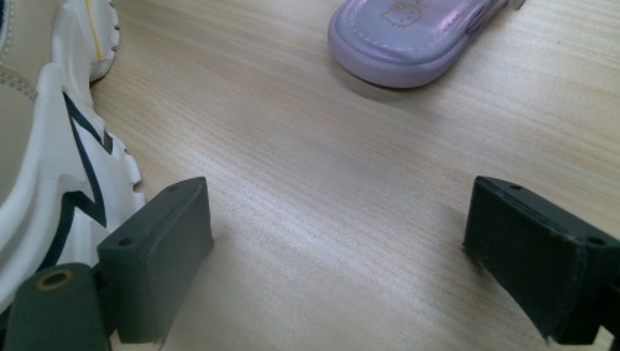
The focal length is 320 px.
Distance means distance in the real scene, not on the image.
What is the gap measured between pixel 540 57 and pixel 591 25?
0.121ft

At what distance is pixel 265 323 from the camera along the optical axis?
0.092m

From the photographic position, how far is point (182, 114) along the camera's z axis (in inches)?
5.07

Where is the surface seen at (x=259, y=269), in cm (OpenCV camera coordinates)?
(-1.6, 3.0, 10.0)

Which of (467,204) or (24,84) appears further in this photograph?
(467,204)

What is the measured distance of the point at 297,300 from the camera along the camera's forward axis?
0.313 feet

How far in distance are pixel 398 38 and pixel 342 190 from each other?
2.51 inches

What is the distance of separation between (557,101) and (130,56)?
186mm

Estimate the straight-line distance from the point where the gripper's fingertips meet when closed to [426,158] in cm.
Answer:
3.7

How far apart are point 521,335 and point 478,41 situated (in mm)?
123

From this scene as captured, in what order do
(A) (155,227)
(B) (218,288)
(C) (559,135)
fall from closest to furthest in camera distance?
(A) (155,227) → (B) (218,288) → (C) (559,135)

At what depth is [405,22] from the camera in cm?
12.7

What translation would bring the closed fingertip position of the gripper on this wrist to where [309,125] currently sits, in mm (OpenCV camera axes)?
(-9, -26, 13)

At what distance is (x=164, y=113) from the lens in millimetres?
129

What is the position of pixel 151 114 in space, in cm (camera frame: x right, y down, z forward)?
(-6.4, -2.5, 12.9)

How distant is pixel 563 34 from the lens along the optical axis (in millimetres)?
147

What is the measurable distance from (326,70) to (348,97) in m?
0.017

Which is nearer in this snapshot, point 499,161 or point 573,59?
point 499,161

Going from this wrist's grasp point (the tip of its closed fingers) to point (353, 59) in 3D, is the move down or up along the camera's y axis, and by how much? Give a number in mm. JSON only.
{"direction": "up", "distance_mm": 52}

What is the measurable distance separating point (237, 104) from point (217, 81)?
0.055ft

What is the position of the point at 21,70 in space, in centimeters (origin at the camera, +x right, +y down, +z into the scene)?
(-7.1, -2.6, 7.8)

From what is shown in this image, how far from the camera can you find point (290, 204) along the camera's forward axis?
0.360 feet

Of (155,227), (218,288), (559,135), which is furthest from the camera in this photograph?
(559,135)

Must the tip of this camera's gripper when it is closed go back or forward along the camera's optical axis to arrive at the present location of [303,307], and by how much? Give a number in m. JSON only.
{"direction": "back", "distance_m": 0.018}

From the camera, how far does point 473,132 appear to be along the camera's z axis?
0.402ft

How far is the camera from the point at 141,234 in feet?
0.202

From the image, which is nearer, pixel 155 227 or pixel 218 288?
pixel 155 227
